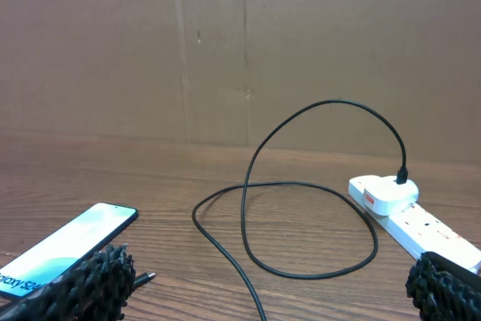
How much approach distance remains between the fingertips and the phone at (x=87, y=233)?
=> The phone at (x=87, y=233) is 22.4 cm ahead.
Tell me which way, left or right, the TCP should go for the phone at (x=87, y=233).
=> Going by the photo, left.
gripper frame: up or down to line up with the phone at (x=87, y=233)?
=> Move the gripper down.
